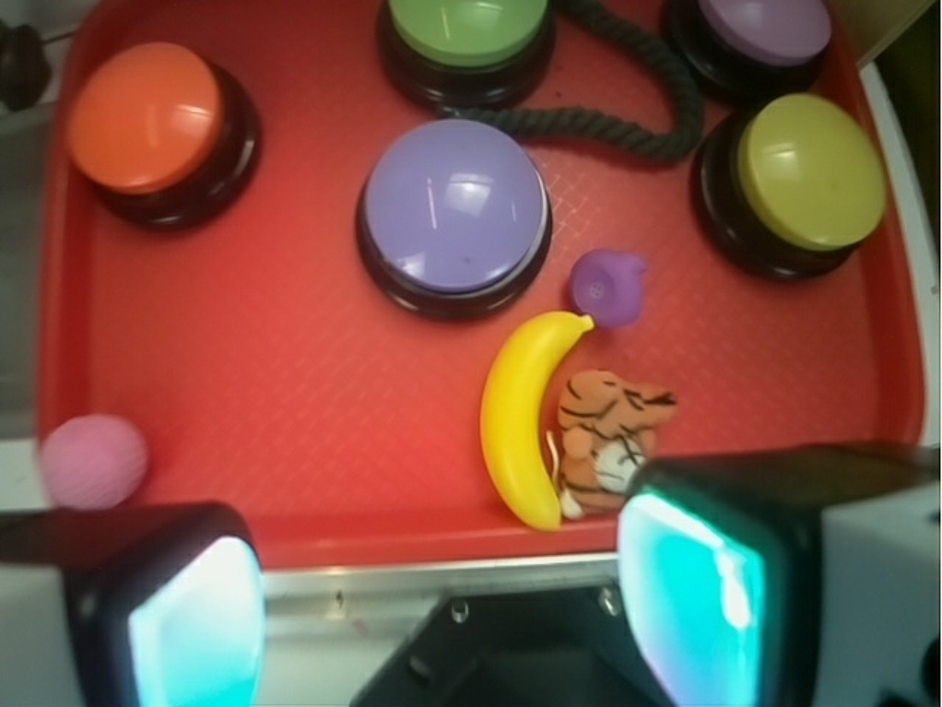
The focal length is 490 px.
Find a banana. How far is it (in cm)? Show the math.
Location: (524, 364)
Edge pixels: (512, 510), (546, 312)
Apparent size = √((546 − 512)² + (510 − 312)²) = 201 px
True size ≈ 8.2 cm
Distance = focal length × true size ÷ apparent size = 490 × 8.2 ÷ 201 = 20.0 cm
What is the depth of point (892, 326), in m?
0.217
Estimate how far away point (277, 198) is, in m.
0.227
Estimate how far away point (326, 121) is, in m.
0.231
